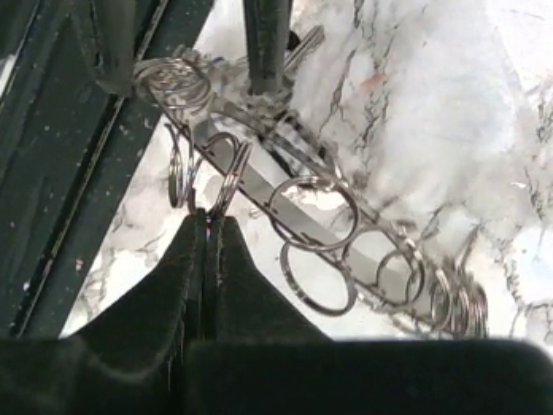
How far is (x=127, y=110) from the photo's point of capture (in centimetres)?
33.5

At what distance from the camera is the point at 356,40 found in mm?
301

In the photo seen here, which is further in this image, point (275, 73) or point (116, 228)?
point (116, 228)

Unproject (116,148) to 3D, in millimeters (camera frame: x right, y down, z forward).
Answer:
(-88, -33, 339)

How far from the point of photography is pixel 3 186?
0.354m

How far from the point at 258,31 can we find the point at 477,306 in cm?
24.3

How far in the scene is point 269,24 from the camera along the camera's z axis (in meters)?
0.099

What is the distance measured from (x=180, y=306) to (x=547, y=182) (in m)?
0.246

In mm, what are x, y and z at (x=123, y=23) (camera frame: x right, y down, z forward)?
(-27, -33, 107)

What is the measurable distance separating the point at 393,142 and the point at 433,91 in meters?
0.030

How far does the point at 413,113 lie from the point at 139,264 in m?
0.166

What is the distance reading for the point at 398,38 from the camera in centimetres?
29.7

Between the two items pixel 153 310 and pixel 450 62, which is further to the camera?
pixel 450 62

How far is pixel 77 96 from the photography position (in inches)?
13.26

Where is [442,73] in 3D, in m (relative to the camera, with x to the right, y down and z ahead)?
(0.078, -0.063, 0.295)

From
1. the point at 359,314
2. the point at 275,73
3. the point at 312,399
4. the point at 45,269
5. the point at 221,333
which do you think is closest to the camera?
the point at 312,399

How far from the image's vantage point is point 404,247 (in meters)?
0.310

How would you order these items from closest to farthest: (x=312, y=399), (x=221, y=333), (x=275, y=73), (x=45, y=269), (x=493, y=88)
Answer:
(x=312, y=399) → (x=221, y=333) → (x=275, y=73) → (x=493, y=88) → (x=45, y=269)

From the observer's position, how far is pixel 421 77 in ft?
0.976

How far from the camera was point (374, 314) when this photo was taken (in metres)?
0.321

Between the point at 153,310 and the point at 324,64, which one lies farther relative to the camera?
the point at 324,64

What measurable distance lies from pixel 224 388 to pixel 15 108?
34.9 cm

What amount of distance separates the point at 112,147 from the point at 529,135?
213 millimetres
